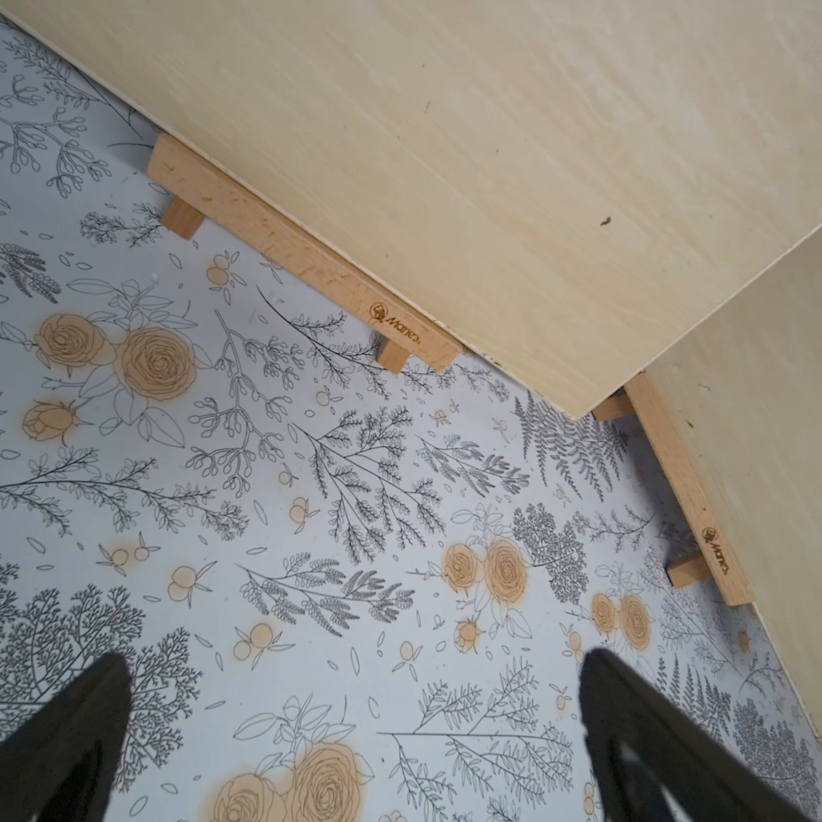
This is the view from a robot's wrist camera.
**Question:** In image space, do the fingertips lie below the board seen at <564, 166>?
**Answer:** Yes.

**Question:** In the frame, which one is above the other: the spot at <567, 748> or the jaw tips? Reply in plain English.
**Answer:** The jaw tips appear above the spot at <567, 748> in the frame.

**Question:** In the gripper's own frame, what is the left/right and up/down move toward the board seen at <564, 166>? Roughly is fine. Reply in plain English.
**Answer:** Needs 107 millimeters to the right and 85 millimeters up to point at the board seen at <564, 166>.

